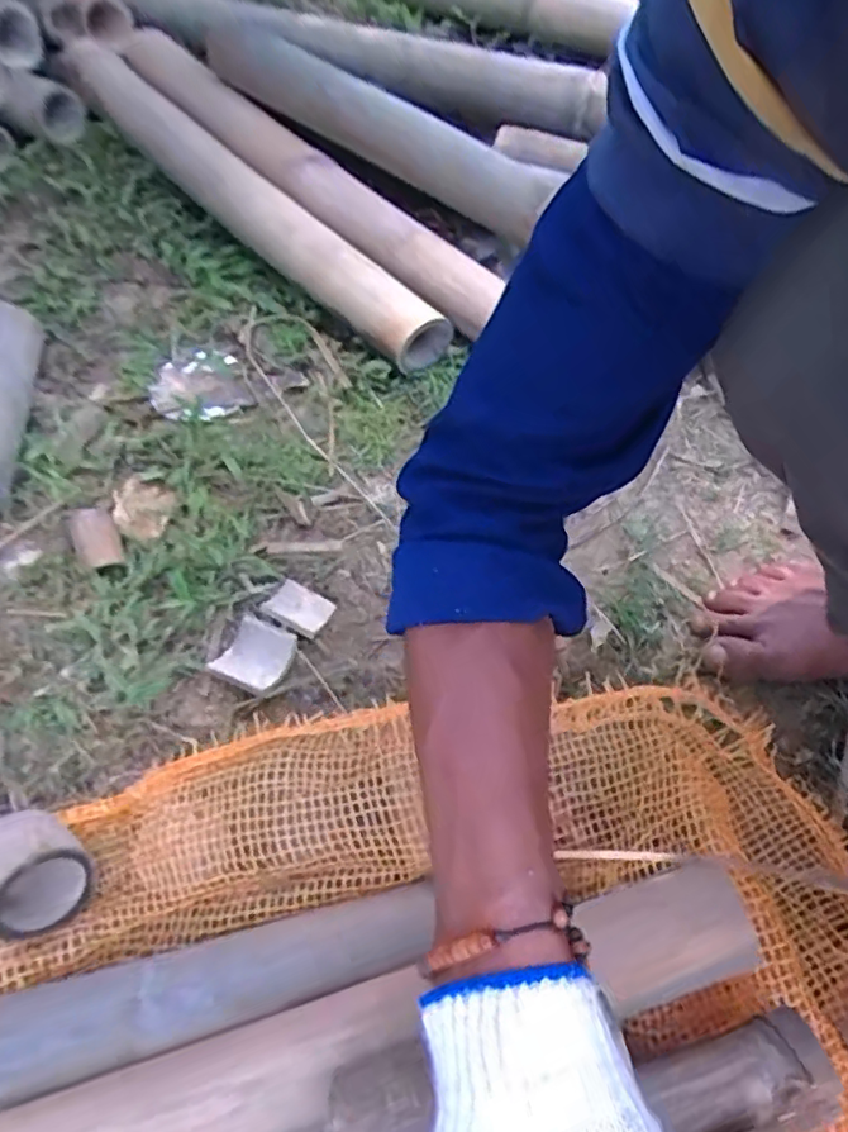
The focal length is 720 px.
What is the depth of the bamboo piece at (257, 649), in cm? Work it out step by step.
Edge pixels: (206, 669), (297, 639)
Physical size ≈ 7.2 cm
Apparent size = √((297 - 206)² + (669 - 639)²) = 96 px
Depth = focal length · physical size / apparent size = 720 · 7.2 / 96 = 54.0 cm
